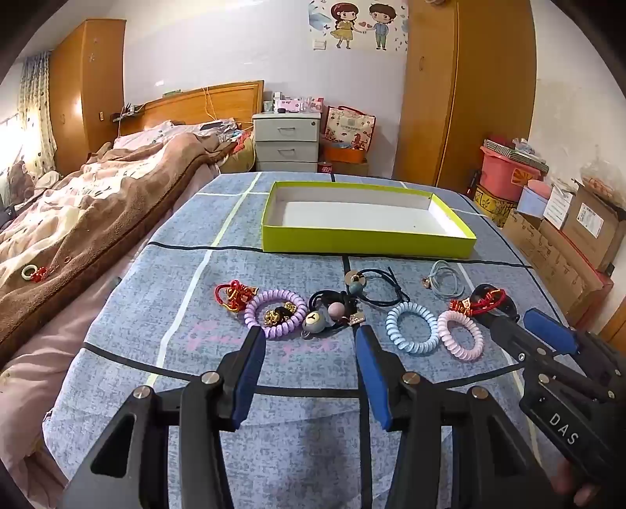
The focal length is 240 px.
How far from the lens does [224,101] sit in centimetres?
138.6

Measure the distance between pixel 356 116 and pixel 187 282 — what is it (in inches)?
65.29

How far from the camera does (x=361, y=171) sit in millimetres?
1601

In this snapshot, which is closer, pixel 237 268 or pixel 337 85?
pixel 237 268

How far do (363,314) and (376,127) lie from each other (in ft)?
5.978

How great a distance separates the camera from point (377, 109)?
1.461 m

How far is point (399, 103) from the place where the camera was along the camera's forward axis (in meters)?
1.406

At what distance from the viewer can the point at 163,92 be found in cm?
135.2

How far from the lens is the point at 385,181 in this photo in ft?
1.544

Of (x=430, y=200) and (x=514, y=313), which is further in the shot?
(x=430, y=200)

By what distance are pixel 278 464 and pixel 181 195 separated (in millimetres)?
733

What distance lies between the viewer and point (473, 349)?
6.53 inches

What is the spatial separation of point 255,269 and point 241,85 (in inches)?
69.53

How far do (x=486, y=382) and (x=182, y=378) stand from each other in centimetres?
24.3

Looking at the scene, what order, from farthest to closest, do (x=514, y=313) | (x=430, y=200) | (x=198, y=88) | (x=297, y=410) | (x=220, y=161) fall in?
(x=198, y=88)
(x=220, y=161)
(x=430, y=200)
(x=514, y=313)
(x=297, y=410)

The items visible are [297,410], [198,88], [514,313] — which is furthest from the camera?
[198,88]

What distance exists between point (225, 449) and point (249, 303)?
0.124 meters

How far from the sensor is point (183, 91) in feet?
4.495

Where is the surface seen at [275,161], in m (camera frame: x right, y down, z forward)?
(-0.205, -0.656, 1.352)

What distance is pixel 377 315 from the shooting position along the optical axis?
20.3cm

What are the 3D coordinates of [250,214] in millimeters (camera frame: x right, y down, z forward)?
(-85, -80, 338)

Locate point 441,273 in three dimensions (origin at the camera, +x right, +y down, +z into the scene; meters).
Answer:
(0.156, 0.004, 0.255)

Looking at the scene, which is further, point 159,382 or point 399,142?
point 399,142
